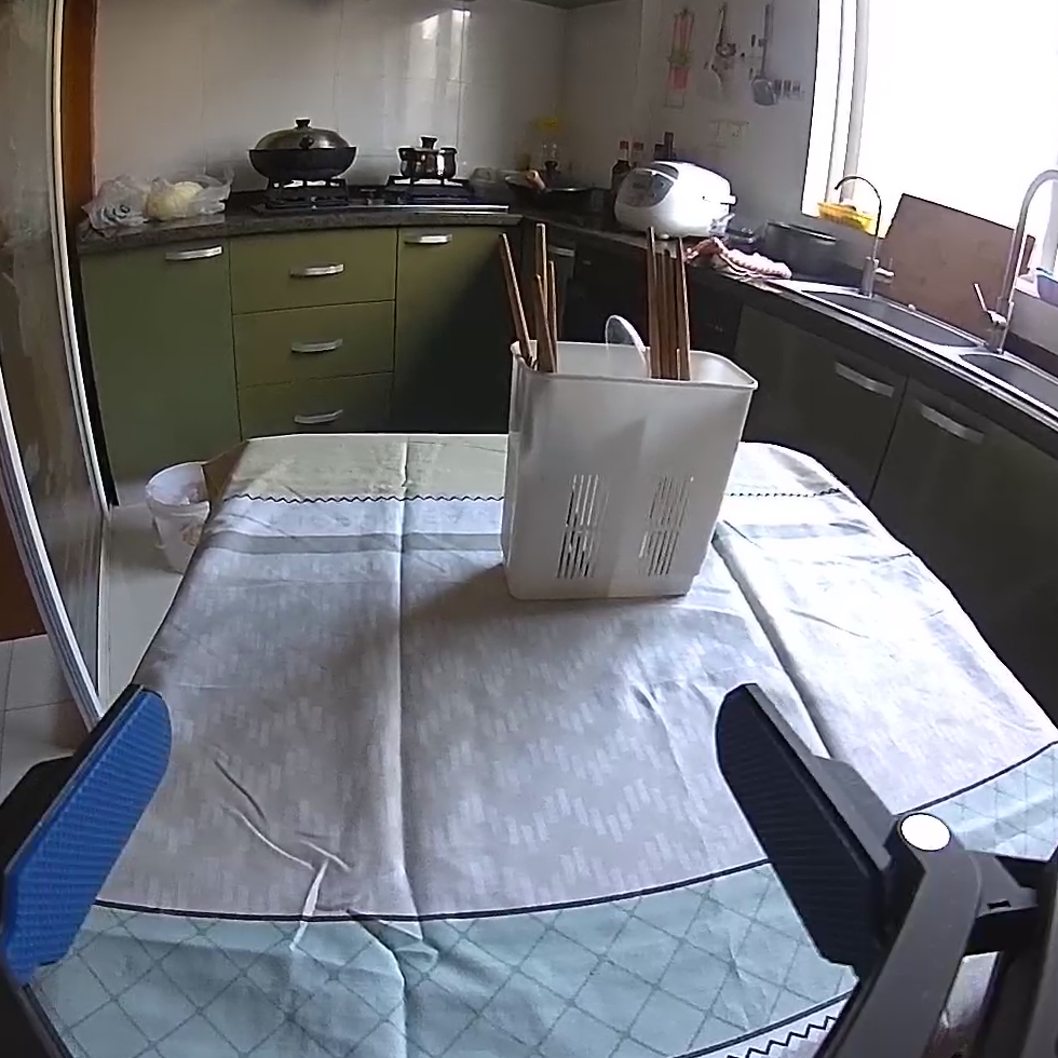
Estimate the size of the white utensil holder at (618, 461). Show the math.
True size ≈ 16.2 cm
Edge pixels: (620, 596), (635, 348)
Size in the image = √((635 − 620)² + (596 − 348)²) = 248 px
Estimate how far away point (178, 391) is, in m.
1.72
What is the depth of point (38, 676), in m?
1.23
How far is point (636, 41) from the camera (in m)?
1.78
